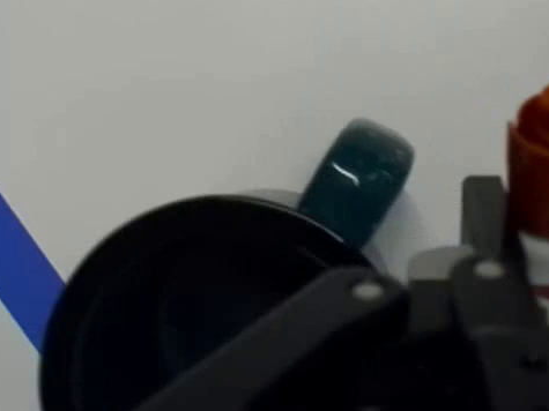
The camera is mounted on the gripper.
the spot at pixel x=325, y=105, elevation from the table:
0.0 centimeters
